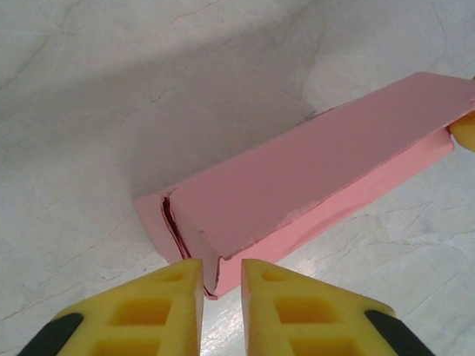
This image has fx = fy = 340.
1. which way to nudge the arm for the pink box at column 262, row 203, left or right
Right.
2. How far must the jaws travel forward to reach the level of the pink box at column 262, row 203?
The pink box at column 262, row 203 is 0.8 in ahead.
